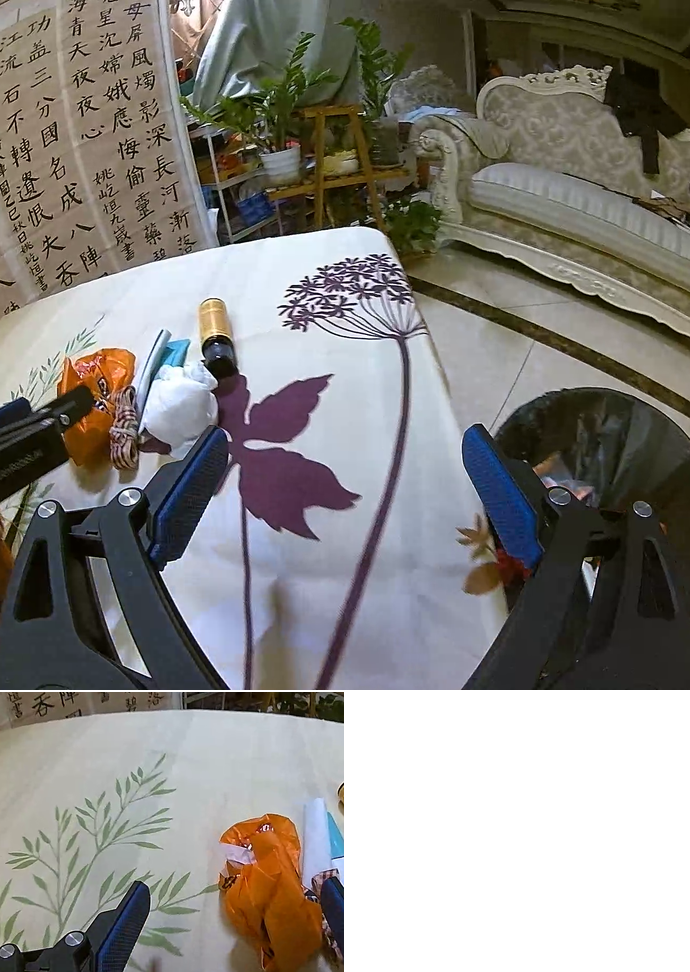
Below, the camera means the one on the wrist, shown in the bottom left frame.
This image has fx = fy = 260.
### Find the depth of the crumpled orange plastic bag at (x=268, y=893). No need to be exact. Reply in plain English.
I'd say 10 cm.

### How far away does point (x=158, y=743) sit from the point where this was shot? No need to be exact. Reply in plain English.
Looks like 27 cm.

### What depth would a depth sensor at the camera report for point (x=196, y=810)? No need to be exact. Reply in plain English.
Maybe 20 cm.

### depth from camera for the floral tablecloth at (x=60, y=768)
No need to be exact. Reply in plain English.
Roughly 26 cm from the viewpoint.

### Could you work out the distance between the crumpled orange plastic bag at (x=268, y=893) and the floral tablecloth at (x=60, y=768)? No need to be exact. Reply in plain English.
Somewhere around 25 cm.

